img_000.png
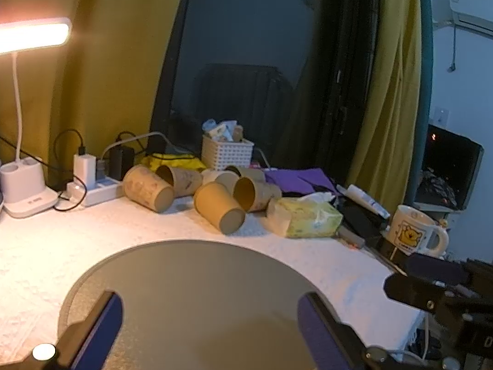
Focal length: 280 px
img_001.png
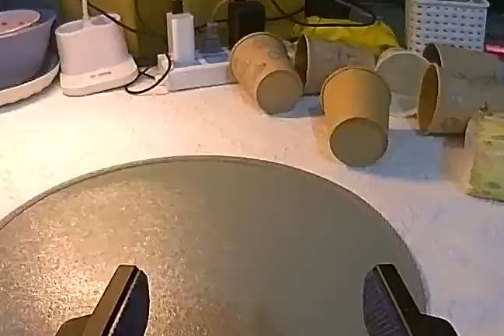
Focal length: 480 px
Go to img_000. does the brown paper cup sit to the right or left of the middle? Left.
